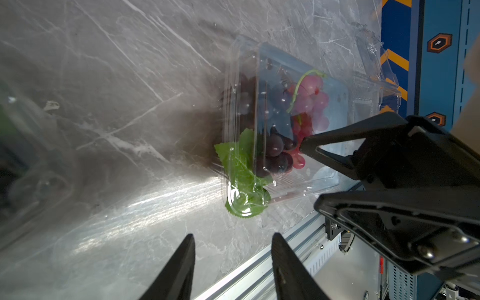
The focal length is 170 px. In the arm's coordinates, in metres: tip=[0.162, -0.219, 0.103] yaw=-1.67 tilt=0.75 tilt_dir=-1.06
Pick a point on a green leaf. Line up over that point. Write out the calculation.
Green leaf: at (241, 181)
Going straight down, the gripper lands at: (180, 198)
Offset right in the picture ≈ 0.028 m
Offset up in the picture ≈ 0.023 m
Picture right, in the arm's axes = (cos(yaw), sin(yaw)) = (cos(-1.67), sin(-1.67)) = (-0.099, -0.995)
Picture up, in the arm's axes = (-sin(yaw), cos(yaw)) = (0.995, -0.099)
Move = offset right × picture right + offset up × picture up = 0.028 × (-0.099, -0.995) + 0.023 × (0.995, -0.099) = (0.020, -0.030) m
Goal = tip + move = (0.162, -0.219) + (0.020, -0.030) = (0.182, -0.249) m
Length of the move = √(0.020² + (-0.030)²) = 0.036 m
Already lined up (within 0.02 m)? 0.036 ≥ 0.02, so no
